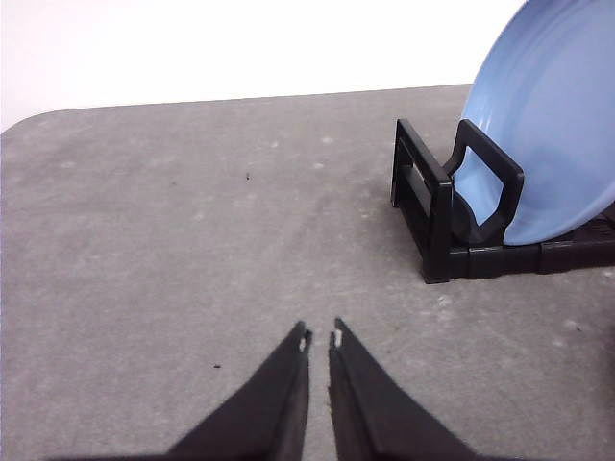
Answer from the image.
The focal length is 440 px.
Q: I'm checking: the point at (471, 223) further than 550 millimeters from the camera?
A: no
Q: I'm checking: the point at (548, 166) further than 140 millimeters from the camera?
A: yes
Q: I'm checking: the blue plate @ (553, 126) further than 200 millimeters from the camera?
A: yes
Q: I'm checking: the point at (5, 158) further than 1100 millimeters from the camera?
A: no
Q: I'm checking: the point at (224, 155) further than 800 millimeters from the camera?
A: no
